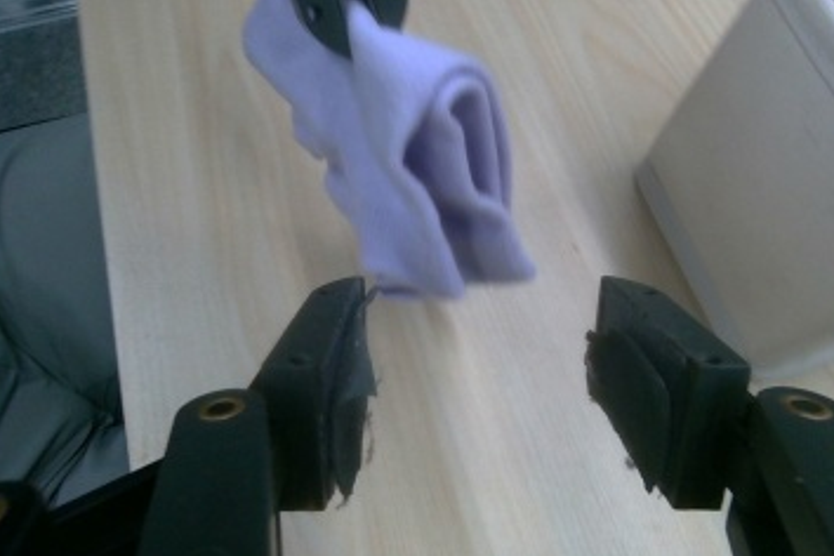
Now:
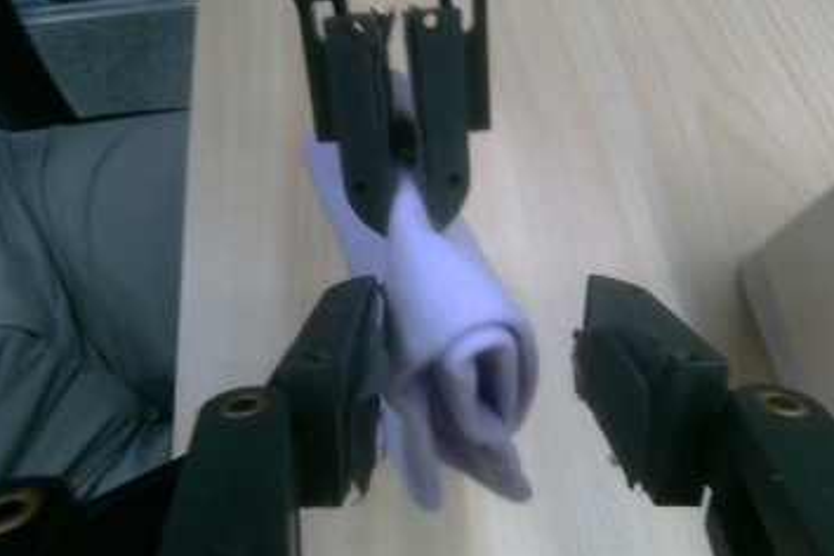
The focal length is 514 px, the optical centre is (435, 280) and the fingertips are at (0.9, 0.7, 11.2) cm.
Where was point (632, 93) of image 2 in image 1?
[519, 30]
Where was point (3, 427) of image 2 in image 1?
out of view
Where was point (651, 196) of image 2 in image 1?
[548, 121]
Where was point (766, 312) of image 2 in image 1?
[666, 216]
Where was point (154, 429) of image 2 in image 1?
[109, 433]
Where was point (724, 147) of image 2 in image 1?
[609, 69]
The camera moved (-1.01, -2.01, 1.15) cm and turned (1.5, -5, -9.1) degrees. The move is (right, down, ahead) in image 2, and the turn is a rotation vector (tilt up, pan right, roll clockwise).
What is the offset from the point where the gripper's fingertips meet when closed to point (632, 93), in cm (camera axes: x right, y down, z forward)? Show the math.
In image 1: (519, 30)
Lens distortion: small
Corrected for the turn = (519, 30) rotated by (-1.5, 5, 9.1) degrees = (603, 61)
Shift in y = 61 − 93 = -32 px
Pixels from centre = 61 − 280 = -219 px
Depth = (focal length × move down − pixels from centre × move ahead) / shift = (514 × (-2.01) − (-219) × 1.15) / (-32) = (-1033.14 − (-251.85)) / (-32) = -781.29 / (-32) = 24.4 cm
Right of the camera = (x − centre x) × depth / focal length = (632 − 435) × 24.4 / 514 = 9.4 cm
Down from the camera = (y − centre y) × depth / focal length = (93 − 280) × 24.4 / 514 = -8.9 cm
From the fingertips = (right, down, depth) − fingertips = (9.4, -8.9, 24.4) − (0.9, 0.7, 11.2) = (8.5, -9.6, 13.2) cm
Would closing now pinch that exact spot? no
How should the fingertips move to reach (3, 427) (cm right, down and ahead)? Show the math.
In image 1: out of view, so can't triangulate
Depth ≈ 22.8 cm
Right of the camera ≈ -19.4 cm
Down from the camera ≈ 6.6 cm
From the fingertips = (right, down, depth) − fingertips = (-19.4, 6.6, 22.8) − (0.9, 0.7, 11.2) = (-20.3, 5.9, 11.6) cm
Would closing now pinch that exact spot? no
